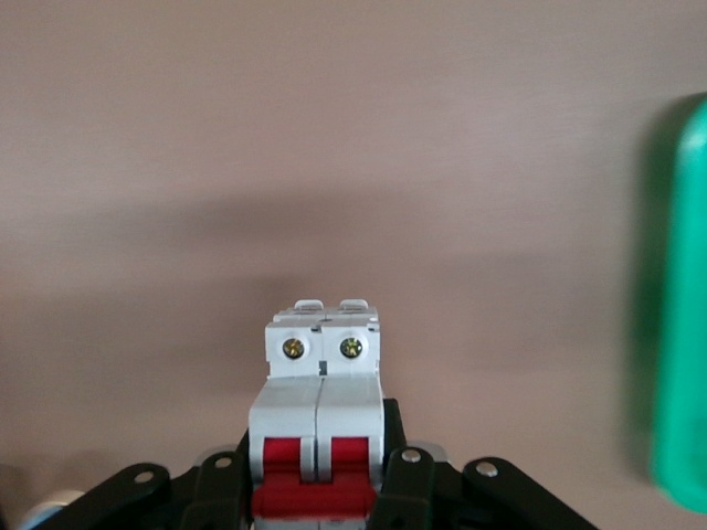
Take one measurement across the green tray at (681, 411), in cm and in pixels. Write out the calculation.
Real span ≈ 23.1 cm
Edges: (679, 137), (679, 502)
Span in the image = 502 - 137 = 365 px
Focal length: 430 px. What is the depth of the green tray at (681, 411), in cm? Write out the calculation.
Distance from the camera = focal length · real span / span in the image = 430 · 23.1 / 365 = 27.2 cm
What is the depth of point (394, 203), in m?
0.269
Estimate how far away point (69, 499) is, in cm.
31.9
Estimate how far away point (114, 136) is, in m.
0.269
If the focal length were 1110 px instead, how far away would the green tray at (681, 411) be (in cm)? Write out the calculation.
Distance from the camera = focal length · real span / span in the image = 1110 · 23.1 / 365 = 70.2 cm
